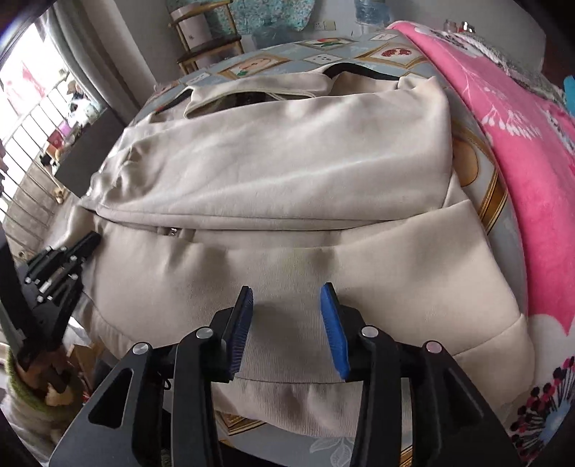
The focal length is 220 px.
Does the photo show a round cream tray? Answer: no
Compute the depth of pixel column 149, row 119 in camera coordinates. In cm, please. A rough figure will do. Answer: 29
The cream sweatshirt located at column 288, row 162 is how far from the camera? In cm, please. A rough figure will do. Answer 'missing' if you can't see it. Answer: 17
